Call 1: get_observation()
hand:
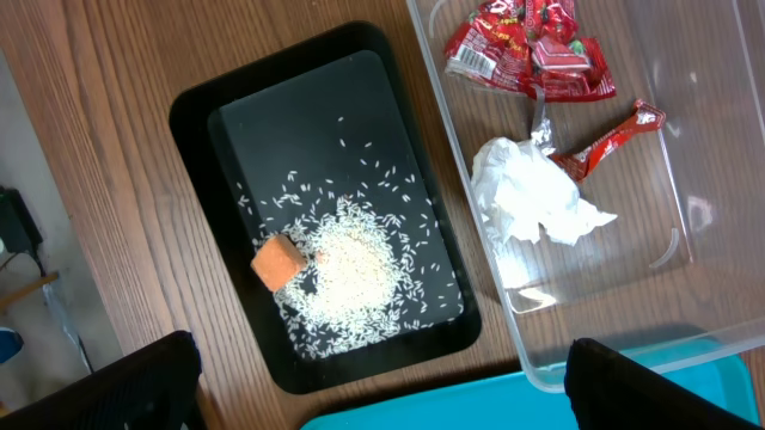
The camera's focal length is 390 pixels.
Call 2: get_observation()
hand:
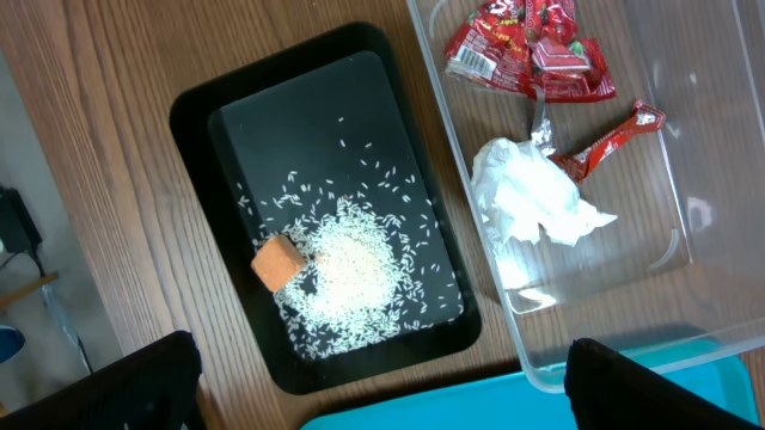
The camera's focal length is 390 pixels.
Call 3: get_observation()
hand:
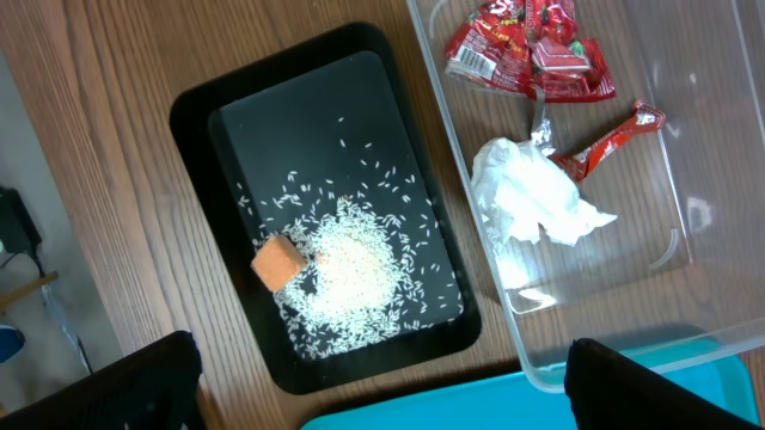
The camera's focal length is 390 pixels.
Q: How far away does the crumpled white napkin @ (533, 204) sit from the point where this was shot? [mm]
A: 279 millimeters
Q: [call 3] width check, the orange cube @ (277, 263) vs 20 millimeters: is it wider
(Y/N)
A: Y
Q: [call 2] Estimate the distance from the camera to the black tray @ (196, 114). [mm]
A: 327 millimeters
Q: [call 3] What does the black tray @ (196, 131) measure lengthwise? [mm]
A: 277 millimeters
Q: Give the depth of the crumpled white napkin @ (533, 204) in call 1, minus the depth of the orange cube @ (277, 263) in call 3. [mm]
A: -54 millimeters
